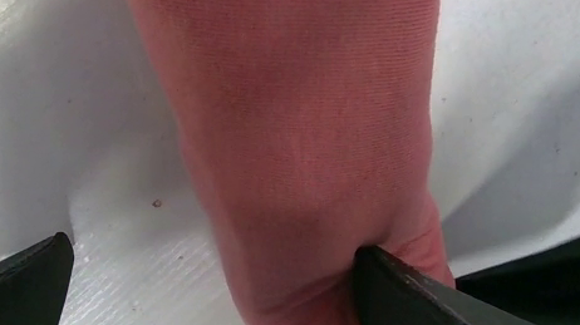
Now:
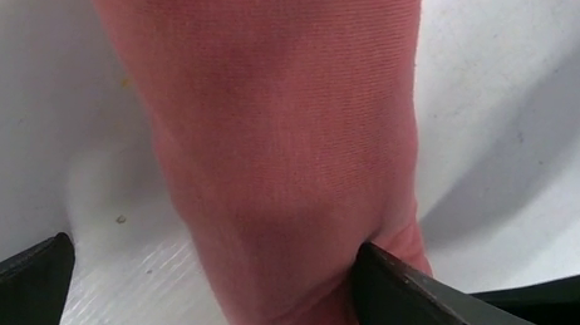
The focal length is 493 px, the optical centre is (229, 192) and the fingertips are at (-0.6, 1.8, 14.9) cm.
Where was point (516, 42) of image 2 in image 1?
[557, 49]
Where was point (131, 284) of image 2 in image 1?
[162, 268]
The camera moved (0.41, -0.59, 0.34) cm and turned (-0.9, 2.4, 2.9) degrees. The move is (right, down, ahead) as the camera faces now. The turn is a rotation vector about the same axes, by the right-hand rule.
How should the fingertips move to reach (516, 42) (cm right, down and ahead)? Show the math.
Same point in image 1: (557, 49)
Lens distortion: small
With the camera's turn undone = (557, 49) rotated by (0.9, -2.4, -2.9) degrees = (522, 29)
Parallax in y = 29 - 42 = -13 px
Pixels from centre = 29 - 192 = -163 px
Depth = (focal length · move down - pixels from centre · move ahead) / parallax = (493 · (-0.59) - (-163) · 0.34) / (-13) = (-290.87 - (-55.42)) / (-13) = -235.45 / (-13) = 18.1 cm
Right of the camera ≈ 10.7 cm
Down from the camera ≈ -5.6 cm
Offset = (right, down, depth) - fingertips = (10.7, -5.6, 18.1) - (-0.6, 1.8, 14.9) = (11.3, -7.4, 3.2) cm
If I closed now, would that point be between the fingertips? no
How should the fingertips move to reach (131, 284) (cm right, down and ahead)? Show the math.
Same point in image 1: (162, 268)
Lens distortion: small
With the camera's turn undone = (162, 268) rotated by (0.9, -2.4, -2.9) degrees = (145, 264)
Parallax in y = 264 - 284 = -20 px
Pixels from centre = 264 - 192 = 72 px
Depth = (focal length · move down - pixels from centre · move ahead) / parallax = (493 · (-0.59) - 72 · 0.34) / (-20) = (-290.87 - 24.48) / (-20) = -315.35 / (-20) = 15.8 cm
Right of the camera = (x - centre x) · depth / focal length = (131 - 229) · 15.8 / 493 = -3.1 cm
Down from the camera = (y - centre y) · depth / focal length = (284 - 192) · 15.8 / 493 = 2.9 cm
Offset = (right, down, depth) - fingertips = (-3.1, 2.9, 15.8) - (-0.6, 1.8, 14.9) = (-2.5, 1.1, 0.9) cm
If I closed now, would that point be between the fingertips? maybe
